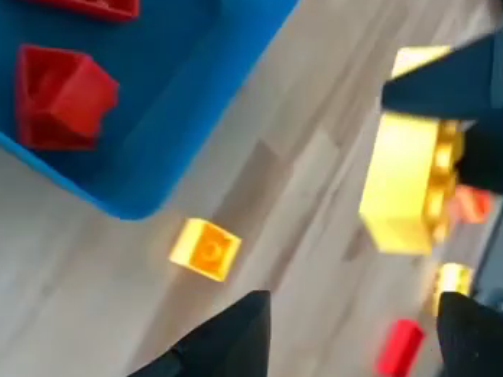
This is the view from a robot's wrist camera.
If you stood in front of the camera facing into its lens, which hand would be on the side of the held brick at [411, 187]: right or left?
Left
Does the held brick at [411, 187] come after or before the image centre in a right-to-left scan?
Before
